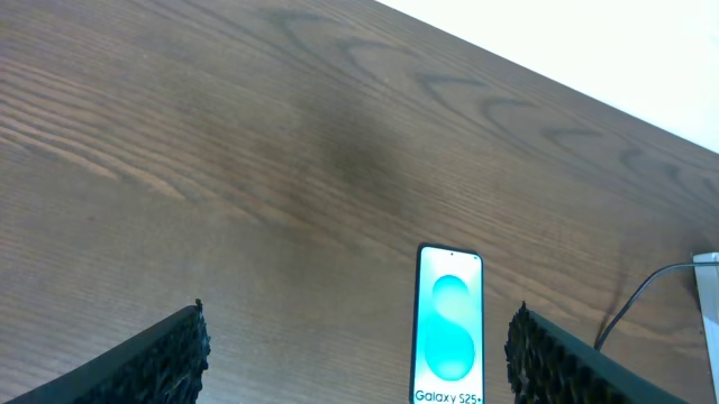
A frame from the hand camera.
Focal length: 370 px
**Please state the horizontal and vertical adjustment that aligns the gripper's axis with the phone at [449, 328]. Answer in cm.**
Shift 8.8cm right and 20.1cm down.

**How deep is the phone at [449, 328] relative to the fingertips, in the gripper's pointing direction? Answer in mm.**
Still 202mm.

